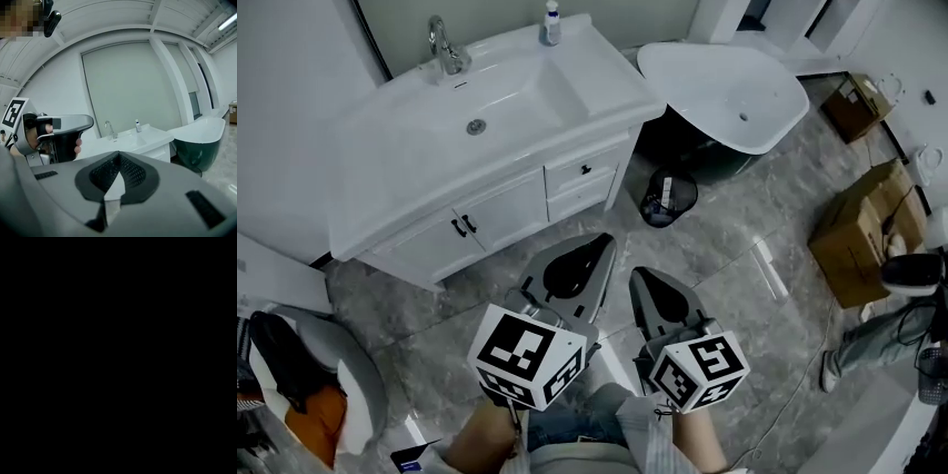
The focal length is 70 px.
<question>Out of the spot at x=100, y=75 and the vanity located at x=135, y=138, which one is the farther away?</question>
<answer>the spot at x=100, y=75</answer>
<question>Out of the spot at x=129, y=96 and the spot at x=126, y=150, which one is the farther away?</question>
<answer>the spot at x=129, y=96</answer>
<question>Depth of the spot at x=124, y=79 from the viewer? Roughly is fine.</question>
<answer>40 inches</answer>
